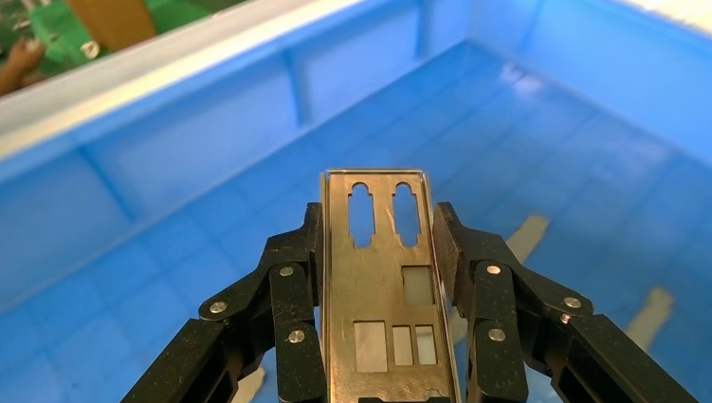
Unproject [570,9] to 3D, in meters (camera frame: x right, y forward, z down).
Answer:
(0.147, 0.284, -0.132)

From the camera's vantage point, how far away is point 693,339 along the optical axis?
0.672 ft

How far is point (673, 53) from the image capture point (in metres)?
0.254

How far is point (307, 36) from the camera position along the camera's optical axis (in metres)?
0.238

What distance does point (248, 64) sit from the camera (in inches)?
8.73

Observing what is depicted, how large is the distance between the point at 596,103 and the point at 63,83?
1.232 feet

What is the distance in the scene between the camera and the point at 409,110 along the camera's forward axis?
1.008 ft

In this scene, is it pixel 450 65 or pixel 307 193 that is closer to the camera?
pixel 307 193

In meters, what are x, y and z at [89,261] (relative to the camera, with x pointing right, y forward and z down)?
(-0.147, 0.224, 0.033)

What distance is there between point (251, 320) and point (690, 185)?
29.4 cm

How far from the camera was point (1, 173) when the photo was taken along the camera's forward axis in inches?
6.67

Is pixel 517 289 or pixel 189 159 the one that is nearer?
pixel 517 289

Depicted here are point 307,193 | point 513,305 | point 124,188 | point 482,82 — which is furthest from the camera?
point 482,82

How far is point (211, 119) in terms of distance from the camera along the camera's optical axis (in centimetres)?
22.7

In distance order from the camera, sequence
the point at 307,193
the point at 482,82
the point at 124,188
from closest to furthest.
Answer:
the point at 124,188
the point at 307,193
the point at 482,82

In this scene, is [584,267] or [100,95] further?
[100,95]

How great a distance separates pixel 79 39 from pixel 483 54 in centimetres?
145.3

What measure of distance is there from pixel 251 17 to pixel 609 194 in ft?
1.058

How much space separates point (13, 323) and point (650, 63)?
39.7cm

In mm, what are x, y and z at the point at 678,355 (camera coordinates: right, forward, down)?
(157, 201, 75)

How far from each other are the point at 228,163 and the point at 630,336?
24.1cm

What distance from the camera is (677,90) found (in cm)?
26.5

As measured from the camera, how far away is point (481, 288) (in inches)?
4.35
